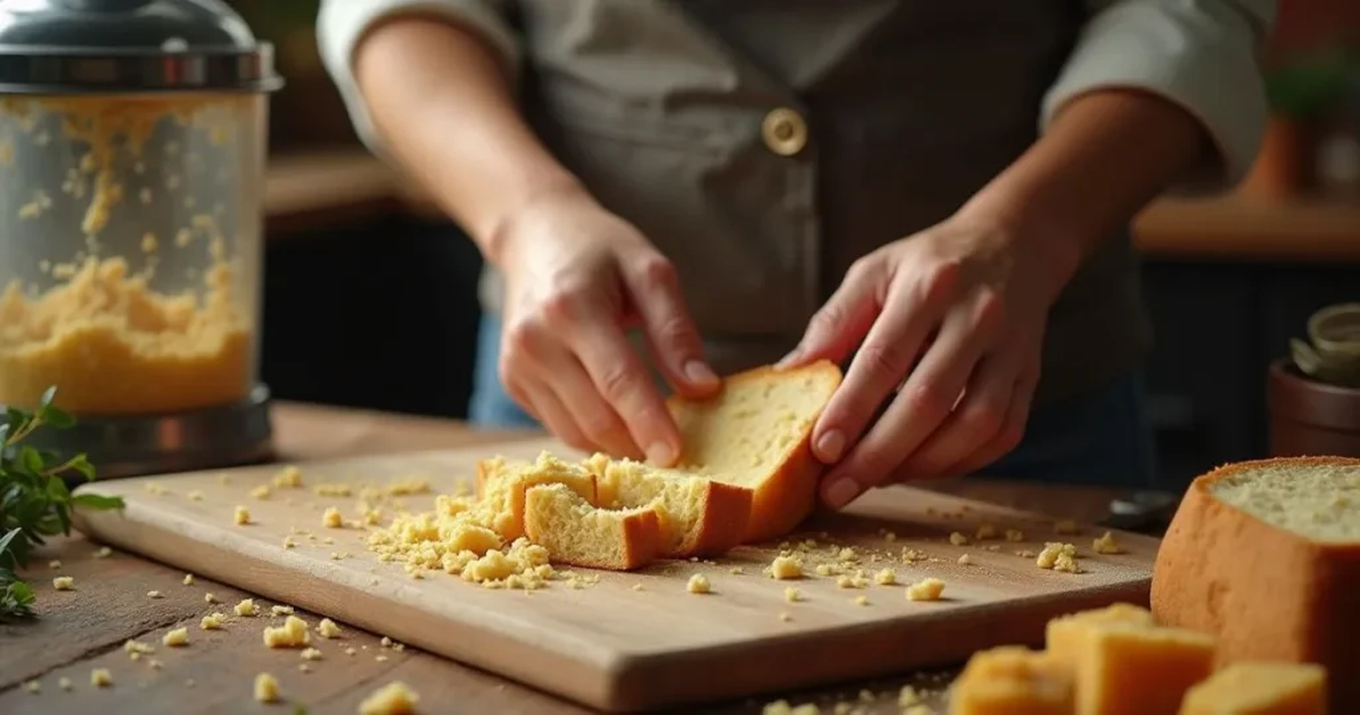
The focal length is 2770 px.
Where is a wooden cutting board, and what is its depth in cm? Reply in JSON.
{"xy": [639, 605], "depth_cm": 120.4}
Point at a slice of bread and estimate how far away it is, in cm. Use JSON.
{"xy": [760, 440], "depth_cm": 140.8}
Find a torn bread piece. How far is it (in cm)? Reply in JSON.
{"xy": [590, 530], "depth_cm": 127.1}
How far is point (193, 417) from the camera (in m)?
1.544
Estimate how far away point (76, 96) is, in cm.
147.9
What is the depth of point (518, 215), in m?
1.488
